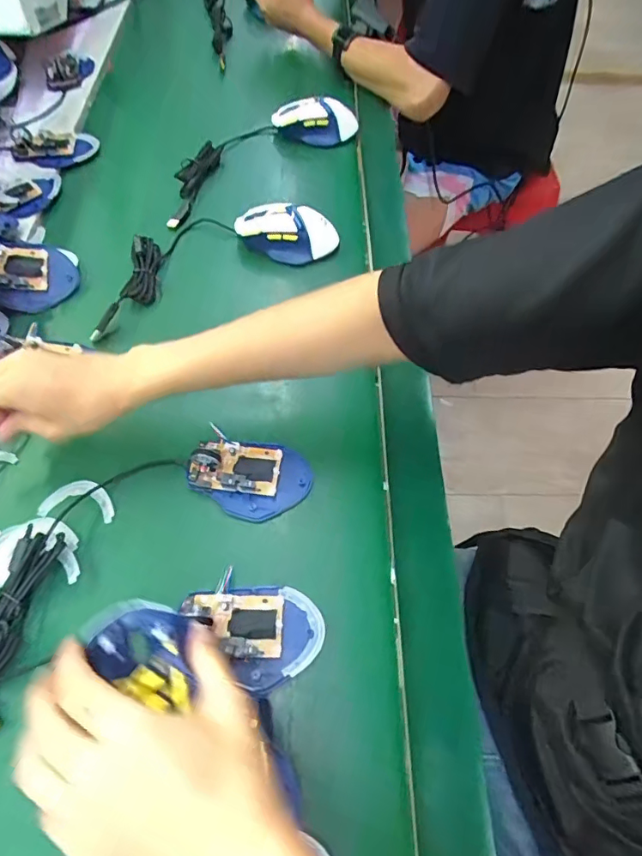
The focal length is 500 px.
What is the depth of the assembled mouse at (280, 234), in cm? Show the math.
Endpoints: (233, 225), (340, 243)
Actual size ≈ 12.8 cm
Size in pixels = √((340 - 233)² + (243 - 225)²) = 109 px
Distance = focal length · actual size / size in pixels = 500 · 12.8 / 109 = 58.7 cm
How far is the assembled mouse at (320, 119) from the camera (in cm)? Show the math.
Endpoints: (271, 122), (358, 122)
Actual size ≈ 12.7 cm
Size in pixels = 358 - 271 = 87 px
Distance = focal length · actual size / size in pixels = 500 · 12.7 / 87 = 73.0 cm
